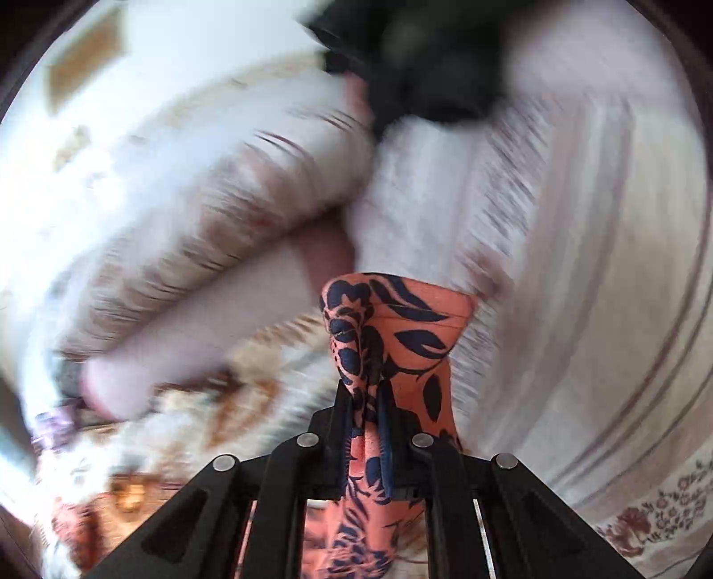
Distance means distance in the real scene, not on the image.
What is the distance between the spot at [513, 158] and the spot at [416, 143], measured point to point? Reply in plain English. A string stretched from the spot at [513, 158] to the spot at [416, 143] would measure 0.151 m.
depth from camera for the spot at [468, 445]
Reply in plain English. The distance between the camera and the spot at [468, 445] comes out to 0.267 m.
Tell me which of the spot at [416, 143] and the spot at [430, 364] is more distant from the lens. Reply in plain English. As for the spot at [416, 143] and the spot at [430, 364], the farther away is the spot at [416, 143].
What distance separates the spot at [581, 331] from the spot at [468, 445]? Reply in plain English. In the real scene, the spot at [581, 331] and the spot at [468, 445] are separated by 0.187 m, point to point.
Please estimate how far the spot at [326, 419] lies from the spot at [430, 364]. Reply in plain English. The segment joining the spot at [326, 419] and the spot at [430, 364] has a length of 0.052 m.
